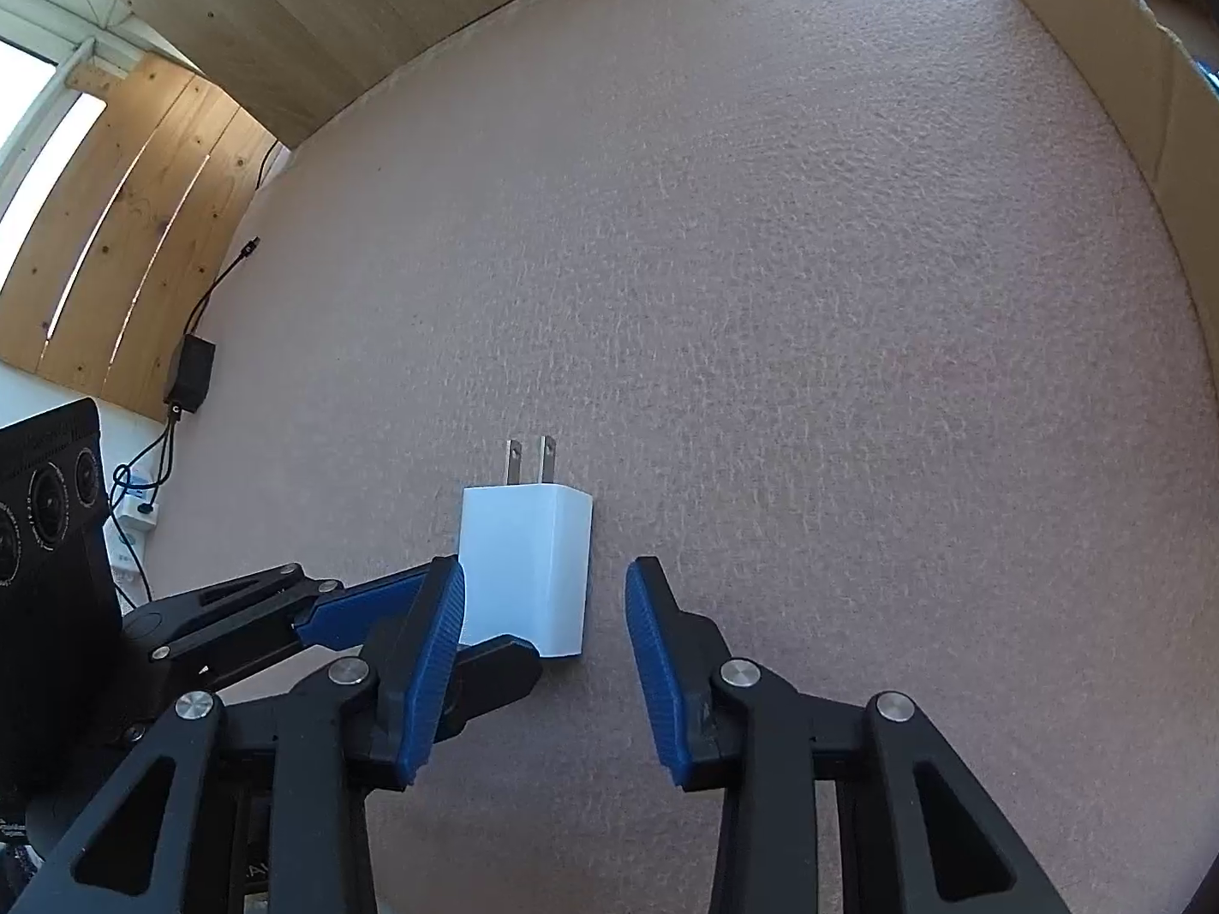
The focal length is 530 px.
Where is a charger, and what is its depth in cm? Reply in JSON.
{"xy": [522, 534], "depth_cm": 13.7}
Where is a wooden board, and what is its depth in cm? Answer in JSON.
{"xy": [189, 256], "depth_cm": 52.2}
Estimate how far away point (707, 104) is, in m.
0.17
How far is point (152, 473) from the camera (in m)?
0.46
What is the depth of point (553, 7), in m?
0.28
